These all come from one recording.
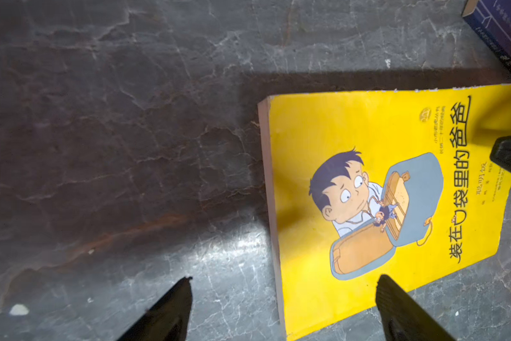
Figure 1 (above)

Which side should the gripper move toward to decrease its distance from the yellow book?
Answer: right
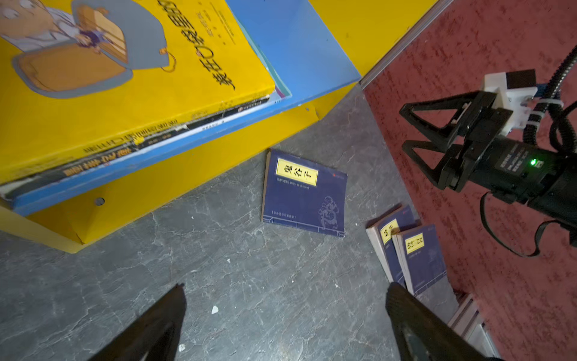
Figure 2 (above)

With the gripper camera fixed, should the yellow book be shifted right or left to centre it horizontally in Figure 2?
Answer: right
